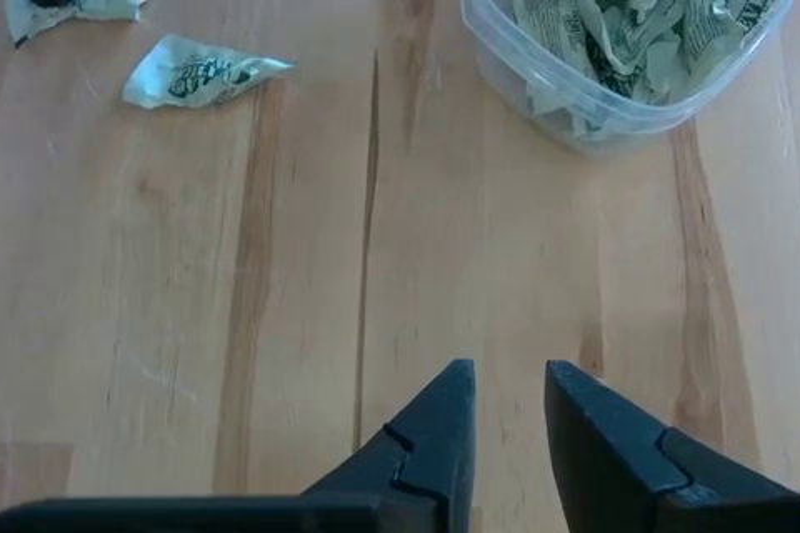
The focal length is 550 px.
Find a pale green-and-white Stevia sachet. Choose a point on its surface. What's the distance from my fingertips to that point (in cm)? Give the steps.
Where the fingertips would meet: at (523, 390), depth ≈ 10.9 cm
Pale green-and-white Stevia sachet: at (190, 75), depth ≈ 19.5 cm
Forward = object depth - fingertip depth = 19.5 - 10.9 = 8.6 cm
Right of the fingertips ≈ -11.1 cm
Down from the fingertips ≈ -9.9 cm
Total distance = √(forward² + right² + down²) = √(8.6² + (-11.1)² + (-9.9)²) = 17.2 cm
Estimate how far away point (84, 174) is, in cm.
18.9
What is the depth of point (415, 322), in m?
0.191
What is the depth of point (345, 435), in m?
0.180
